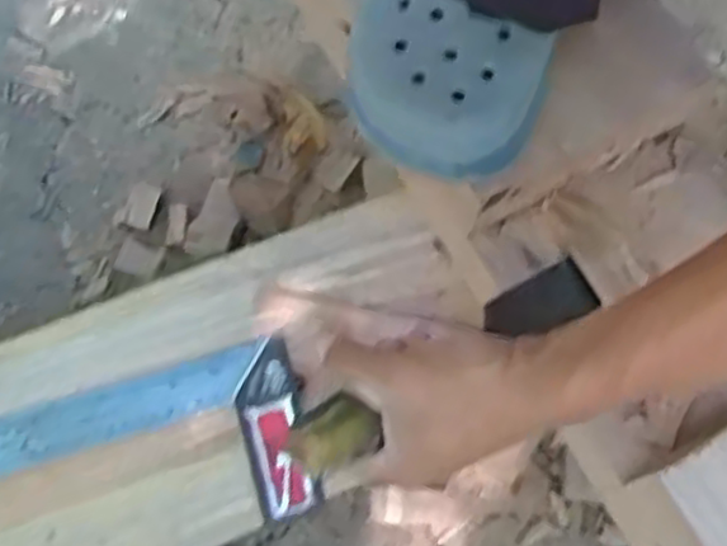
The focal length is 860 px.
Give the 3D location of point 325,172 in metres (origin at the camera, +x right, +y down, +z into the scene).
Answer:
(-0.040, -0.109, 0.931)

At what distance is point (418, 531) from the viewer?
2.788 feet

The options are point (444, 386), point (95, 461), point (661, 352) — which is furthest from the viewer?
point (95, 461)

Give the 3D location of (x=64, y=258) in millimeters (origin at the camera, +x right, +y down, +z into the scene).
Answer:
(-317, -16, 938)

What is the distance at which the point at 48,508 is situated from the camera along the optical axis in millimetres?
574

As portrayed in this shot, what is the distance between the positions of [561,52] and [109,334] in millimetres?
358

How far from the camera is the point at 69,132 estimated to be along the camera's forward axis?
96.9 centimetres

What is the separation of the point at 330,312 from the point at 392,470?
0.19m

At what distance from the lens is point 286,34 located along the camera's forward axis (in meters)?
0.98

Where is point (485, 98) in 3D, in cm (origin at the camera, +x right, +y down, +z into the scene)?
(6.5, -9.2, 44.8)

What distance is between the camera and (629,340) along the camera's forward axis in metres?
0.35

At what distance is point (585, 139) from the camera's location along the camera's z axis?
19.53 inches

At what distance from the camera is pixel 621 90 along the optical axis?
49.7 cm

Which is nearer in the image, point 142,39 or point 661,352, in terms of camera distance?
point 661,352

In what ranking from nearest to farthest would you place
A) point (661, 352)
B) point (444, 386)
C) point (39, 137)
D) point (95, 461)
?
1. point (661, 352)
2. point (444, 386)
3. point (95, 461)
4. point (39, 137)

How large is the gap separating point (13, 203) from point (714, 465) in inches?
30.75

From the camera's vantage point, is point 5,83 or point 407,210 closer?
point 407,210

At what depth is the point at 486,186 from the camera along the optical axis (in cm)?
47.7

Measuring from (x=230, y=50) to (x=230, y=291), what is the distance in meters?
0.45

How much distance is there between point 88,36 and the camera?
1.01 metres

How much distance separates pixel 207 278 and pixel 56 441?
0.14m

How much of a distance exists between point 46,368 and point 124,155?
41.0 centimetres

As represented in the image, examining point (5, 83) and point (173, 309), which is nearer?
point (173, 309)
